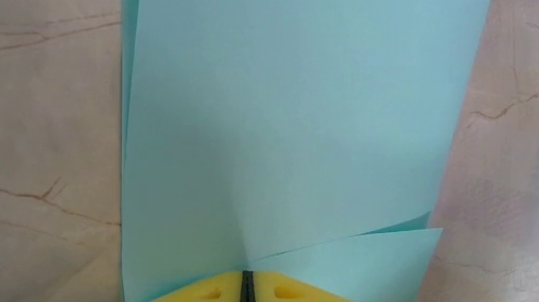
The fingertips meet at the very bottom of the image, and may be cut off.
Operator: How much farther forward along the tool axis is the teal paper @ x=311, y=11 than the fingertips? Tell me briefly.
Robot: Around 2.0 centimeters to go.
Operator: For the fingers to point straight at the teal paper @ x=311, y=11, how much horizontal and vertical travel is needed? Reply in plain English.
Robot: 1.3 centimeters to the right and 5.8 centimeters up, then it's aligned.
